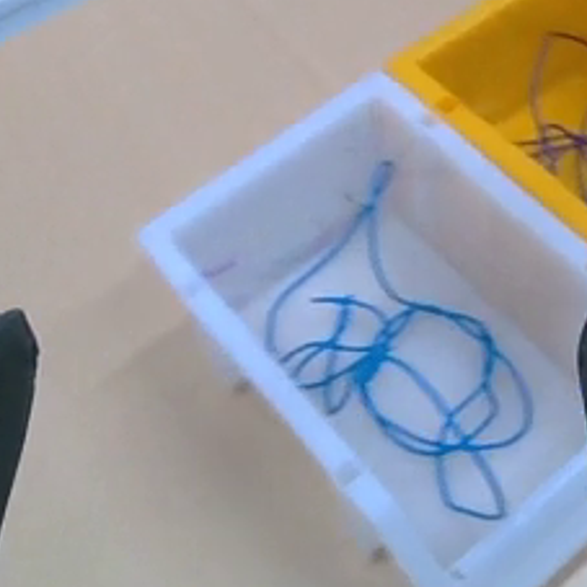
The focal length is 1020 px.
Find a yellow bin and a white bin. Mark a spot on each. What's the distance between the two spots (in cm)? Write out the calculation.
Yellow bin: at (477, 71), depth ≈ 43.0 cm
White bin: at (471, 246), depth ≈ 41.0 cm
Gap across the image ≈ 7.4 cm
Depth gap = 43.0 - 41.0 = 2.0 cm
Straight-line distance = √(gap across the image² + depth gap²) = √(7.4² + 2.0²) = 7.7 cm
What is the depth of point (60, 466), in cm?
40.8
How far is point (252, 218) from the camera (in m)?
0.394
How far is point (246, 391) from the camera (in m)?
0.419
